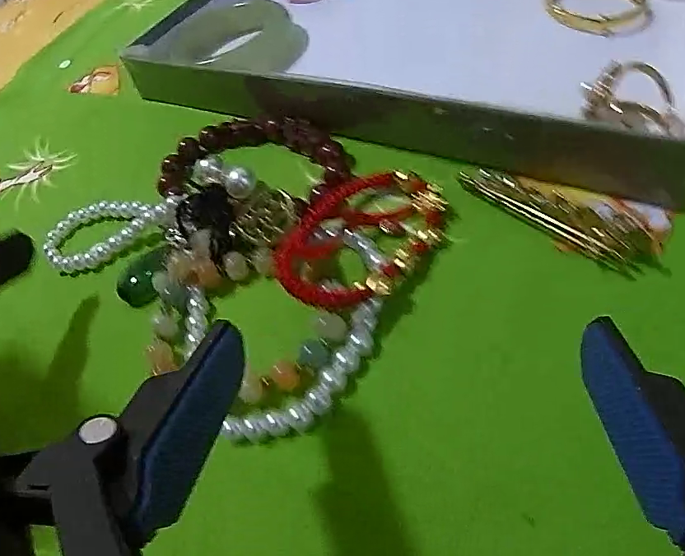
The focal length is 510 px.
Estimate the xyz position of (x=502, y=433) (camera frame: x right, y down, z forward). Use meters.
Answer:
(0.042, 0.044, 0.130)

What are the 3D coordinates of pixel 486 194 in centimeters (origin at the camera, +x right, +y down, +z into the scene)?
(5.1, -2.9, 17.3)

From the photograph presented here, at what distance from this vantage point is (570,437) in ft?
0.404

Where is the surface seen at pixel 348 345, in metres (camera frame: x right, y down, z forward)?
(0.002, 0.020, 0.152)

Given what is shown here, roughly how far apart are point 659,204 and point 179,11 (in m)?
0.285

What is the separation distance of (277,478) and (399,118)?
13.2cm

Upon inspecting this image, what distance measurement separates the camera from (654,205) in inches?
5.99

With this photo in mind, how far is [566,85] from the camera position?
0.636 feet

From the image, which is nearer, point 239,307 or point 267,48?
point 239,307

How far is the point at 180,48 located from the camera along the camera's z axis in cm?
27.4

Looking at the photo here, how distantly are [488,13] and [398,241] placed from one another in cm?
15.6

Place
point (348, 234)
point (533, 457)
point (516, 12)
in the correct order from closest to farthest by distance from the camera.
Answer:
1. point (533, 457)
2. point (348, 234)
3. point (516, 12)

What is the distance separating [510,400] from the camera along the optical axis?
0.440 feet

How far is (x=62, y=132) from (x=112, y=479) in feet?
0.939

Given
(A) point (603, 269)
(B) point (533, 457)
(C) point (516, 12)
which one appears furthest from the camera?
(C) point (516, 12)

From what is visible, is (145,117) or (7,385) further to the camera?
(145,117)

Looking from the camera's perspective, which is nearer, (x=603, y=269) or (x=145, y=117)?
(x=603, y=269)

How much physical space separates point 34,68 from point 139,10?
0.364 ft

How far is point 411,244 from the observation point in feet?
0.547

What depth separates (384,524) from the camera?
0.410ft

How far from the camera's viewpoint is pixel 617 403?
86mm

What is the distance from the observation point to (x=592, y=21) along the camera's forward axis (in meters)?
0.204

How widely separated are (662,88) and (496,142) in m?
0.091
